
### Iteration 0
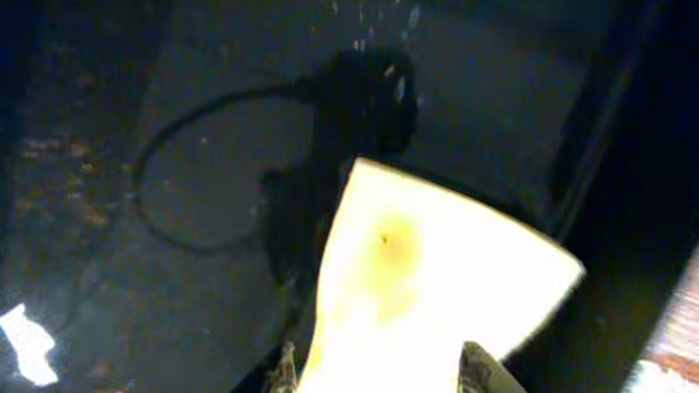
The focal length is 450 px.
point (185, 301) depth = 139 mm.

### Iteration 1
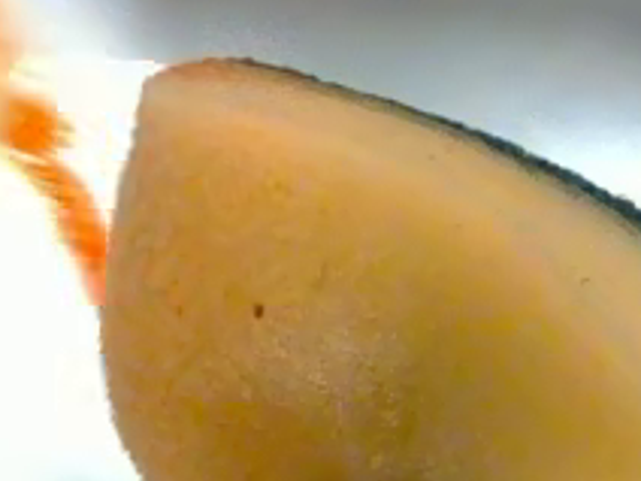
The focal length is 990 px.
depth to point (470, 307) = 81 mm.
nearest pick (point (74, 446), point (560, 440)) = Point (560, 440).
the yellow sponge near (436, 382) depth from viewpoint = 81 mm.

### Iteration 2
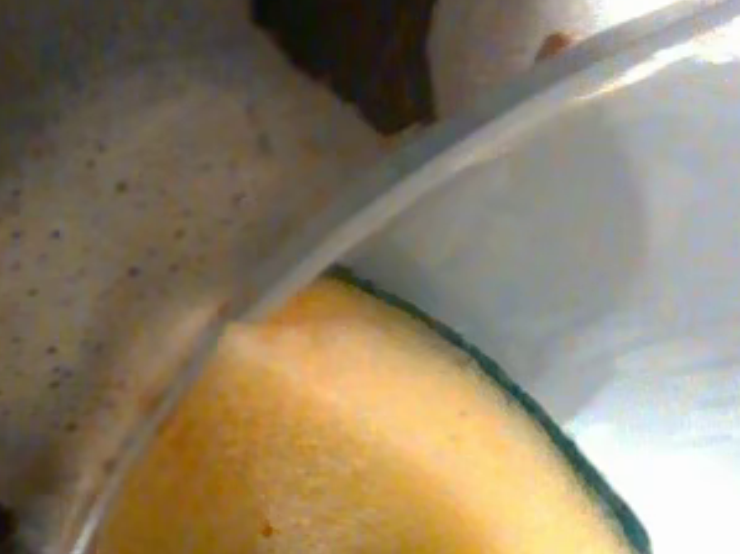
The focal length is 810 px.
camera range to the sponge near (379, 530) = 80 mm.

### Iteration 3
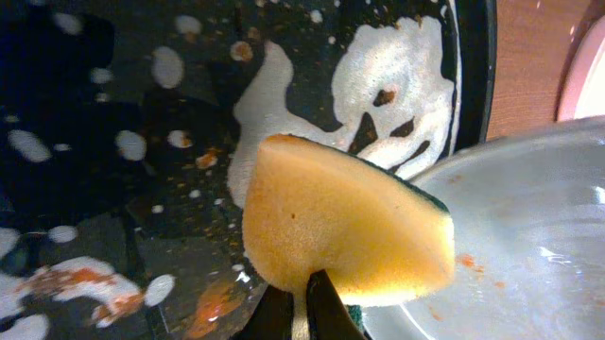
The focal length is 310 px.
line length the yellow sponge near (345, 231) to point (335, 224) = 4 mm.
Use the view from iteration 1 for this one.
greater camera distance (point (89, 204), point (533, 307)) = Point (89, 204).
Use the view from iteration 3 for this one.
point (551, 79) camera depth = 356 mm.
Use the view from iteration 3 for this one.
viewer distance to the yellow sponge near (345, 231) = 85 mm.
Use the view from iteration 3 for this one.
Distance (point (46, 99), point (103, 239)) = 53 mm.
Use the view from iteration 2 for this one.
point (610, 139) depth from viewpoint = 102 mm.
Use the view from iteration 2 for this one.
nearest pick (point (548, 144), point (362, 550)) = Point (362, 550).
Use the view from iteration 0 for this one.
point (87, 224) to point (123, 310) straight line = 28 mm.
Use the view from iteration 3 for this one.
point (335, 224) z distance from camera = 85 mm.
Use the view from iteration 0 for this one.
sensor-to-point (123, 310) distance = 140 mm.
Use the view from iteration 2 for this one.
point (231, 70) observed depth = 82 mm.
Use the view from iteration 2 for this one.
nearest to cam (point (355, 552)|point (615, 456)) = Point (355, 552).
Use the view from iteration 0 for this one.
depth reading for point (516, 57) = 122 mm.
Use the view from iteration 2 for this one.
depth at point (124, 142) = 75 mm.
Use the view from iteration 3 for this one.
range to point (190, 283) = 146 mm.
